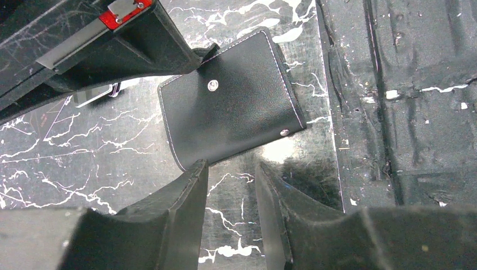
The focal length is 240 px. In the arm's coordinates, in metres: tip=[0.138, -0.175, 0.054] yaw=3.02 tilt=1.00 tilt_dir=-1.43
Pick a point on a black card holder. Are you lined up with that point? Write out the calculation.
Black card holder: at (229, 103)
Where the gripper would land if lowered vertically: (251, 163)
Offset right in the picture ≈ -0.010 m
Offset up in the picture ≈ 0.043 m
Picture right, in the arm's axes = (cos(yaw), sin(yaw)) = (cos(3.02), sin(3.02)) = (-0.993, 0.121)
Picture up, in the arm's axes = (-sin(yaw), cos(yaw)) = (-0.121, -0.993)
Move = offset right · picture right + offset up · picture up = -0.010 · (-0.993, 0.121) + 0.043 · (-0.121, -0.993) = (0.005, -0.044) m
Goal = tip + move = (0.138, -0.175) + (0.005, -0.044) = (0.143, -0.219) m
Length of the move = √(0.005² + (-0.044)²) = 0.044 m
Lined up (within 0.02 m)? 0.044 ≥ 0.02, so no
